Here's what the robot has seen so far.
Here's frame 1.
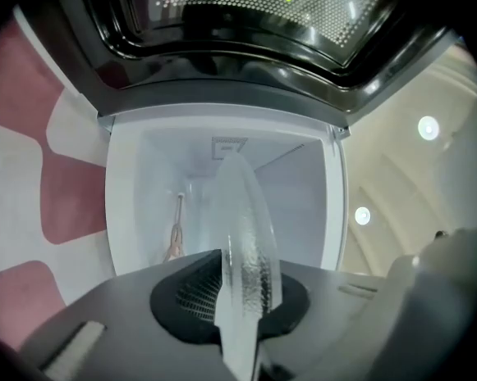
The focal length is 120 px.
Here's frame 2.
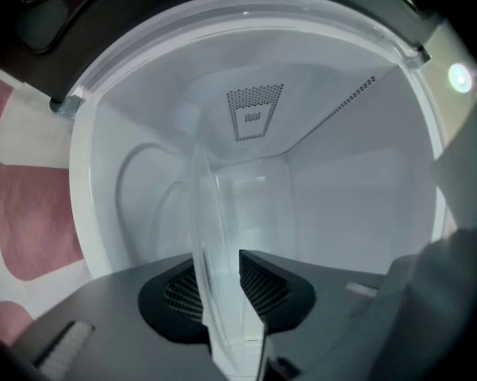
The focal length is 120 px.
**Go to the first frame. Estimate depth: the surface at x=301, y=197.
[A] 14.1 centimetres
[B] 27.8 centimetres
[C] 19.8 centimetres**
[A]

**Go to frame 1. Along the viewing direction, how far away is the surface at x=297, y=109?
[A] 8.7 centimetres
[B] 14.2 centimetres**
[A]

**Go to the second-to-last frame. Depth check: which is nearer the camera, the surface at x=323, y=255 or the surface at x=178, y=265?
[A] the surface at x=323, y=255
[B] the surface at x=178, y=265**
[B]

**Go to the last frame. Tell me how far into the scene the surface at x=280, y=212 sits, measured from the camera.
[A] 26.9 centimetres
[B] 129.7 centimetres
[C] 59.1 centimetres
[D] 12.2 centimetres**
[A]

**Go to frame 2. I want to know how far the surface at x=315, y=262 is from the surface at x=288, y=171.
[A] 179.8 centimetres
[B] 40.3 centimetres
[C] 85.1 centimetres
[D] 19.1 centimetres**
[D]

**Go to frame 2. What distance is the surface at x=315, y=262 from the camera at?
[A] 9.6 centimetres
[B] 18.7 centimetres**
[B]

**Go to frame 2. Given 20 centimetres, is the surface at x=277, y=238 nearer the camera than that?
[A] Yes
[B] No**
[B]

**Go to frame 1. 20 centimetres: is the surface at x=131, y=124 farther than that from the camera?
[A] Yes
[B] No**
[B]

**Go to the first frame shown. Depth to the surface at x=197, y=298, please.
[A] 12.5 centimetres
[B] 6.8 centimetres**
[B]

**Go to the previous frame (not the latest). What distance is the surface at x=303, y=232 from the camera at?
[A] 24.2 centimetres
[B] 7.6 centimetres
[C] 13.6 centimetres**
[C]

